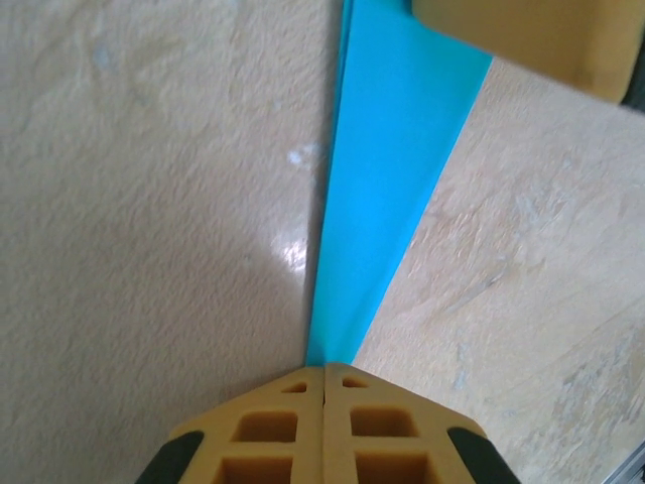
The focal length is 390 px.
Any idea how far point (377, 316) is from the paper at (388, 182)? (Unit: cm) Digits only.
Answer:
3
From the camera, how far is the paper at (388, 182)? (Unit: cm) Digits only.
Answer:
9
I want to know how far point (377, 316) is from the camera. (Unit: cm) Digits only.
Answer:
10
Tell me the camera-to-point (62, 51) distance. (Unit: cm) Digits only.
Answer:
5
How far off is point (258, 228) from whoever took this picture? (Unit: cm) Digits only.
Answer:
7
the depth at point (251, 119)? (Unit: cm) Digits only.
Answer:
7
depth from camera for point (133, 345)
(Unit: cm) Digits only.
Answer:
7
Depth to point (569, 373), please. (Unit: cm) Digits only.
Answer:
17
